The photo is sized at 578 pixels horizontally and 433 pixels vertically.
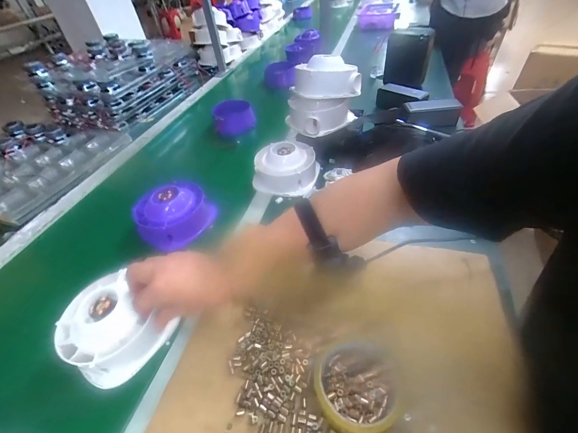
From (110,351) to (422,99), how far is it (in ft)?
2.710

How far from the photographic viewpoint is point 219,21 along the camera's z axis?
111.4 centimetres

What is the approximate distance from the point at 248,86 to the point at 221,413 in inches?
58.21

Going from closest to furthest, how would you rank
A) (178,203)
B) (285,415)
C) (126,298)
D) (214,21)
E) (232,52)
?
(285,415) < (126,298) < (178,203) < (214,21) < (232,52)

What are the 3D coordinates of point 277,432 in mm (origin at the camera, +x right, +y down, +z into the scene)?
(-12, 229, 286)

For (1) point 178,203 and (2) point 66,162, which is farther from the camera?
(2) point 66,162

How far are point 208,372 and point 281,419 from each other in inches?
4.06

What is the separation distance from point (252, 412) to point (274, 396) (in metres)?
0.028

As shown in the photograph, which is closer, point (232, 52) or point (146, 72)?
point (146, 72)

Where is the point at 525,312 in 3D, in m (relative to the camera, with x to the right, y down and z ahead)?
(0.263, 0.107, 0.301)

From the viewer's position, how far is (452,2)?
1.024 metres

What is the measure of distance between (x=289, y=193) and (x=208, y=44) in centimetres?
94.2

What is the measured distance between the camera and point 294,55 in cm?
117.3

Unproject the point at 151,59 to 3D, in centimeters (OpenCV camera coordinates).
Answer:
(-45.4, -51.8, 89.3)

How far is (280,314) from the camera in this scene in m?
0.371

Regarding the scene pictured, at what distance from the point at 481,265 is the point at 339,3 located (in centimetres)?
221.2

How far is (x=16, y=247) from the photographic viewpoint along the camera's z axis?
20.87 inches

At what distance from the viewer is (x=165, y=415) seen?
0.304 metres

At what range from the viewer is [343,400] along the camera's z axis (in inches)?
11.59

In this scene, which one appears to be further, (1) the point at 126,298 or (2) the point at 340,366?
(1) the point at 126,298

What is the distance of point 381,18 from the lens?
137.6 centimetres

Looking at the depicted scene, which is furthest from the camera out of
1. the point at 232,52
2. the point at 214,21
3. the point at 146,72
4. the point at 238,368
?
the point at 232,52

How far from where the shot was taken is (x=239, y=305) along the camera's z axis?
15.38 inches
